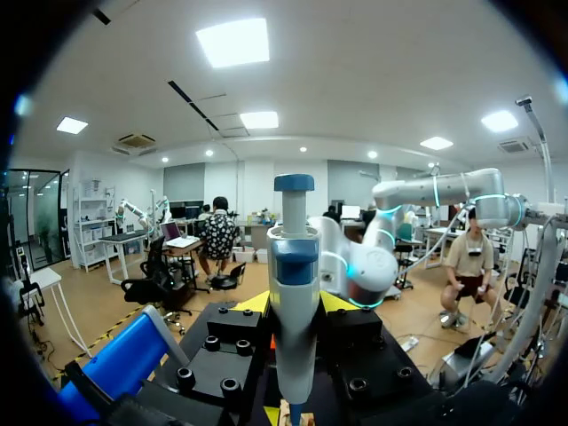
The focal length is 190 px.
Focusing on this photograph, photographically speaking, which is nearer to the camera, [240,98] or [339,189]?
[240,98]

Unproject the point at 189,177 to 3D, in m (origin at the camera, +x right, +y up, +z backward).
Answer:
(-3.225, 1.376, -5.125)

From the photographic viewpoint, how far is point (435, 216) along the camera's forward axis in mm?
4187

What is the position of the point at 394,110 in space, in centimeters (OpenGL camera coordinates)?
(153.1, 168.8, -217.8)

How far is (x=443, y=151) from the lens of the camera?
3.47 meters

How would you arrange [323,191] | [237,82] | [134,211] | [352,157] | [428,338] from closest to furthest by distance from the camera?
1. [428,338]
2. [237,82]
3. [134,211]
4. [352,157]
5. [323,191]

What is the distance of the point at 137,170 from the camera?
384.7 centimetres

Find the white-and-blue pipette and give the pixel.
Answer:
[293, 267]

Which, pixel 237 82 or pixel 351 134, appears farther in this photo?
pixel 351 134

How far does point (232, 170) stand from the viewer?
5175mm

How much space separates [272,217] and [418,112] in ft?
11.56

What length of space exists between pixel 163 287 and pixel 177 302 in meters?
0.86

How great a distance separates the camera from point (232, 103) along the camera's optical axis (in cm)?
219.4

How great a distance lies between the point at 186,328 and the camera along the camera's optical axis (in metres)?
1.41

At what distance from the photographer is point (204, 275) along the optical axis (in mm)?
2854

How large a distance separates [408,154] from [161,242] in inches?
207.93

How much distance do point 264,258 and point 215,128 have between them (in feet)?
8.99

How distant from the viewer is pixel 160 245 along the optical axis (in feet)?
4.42
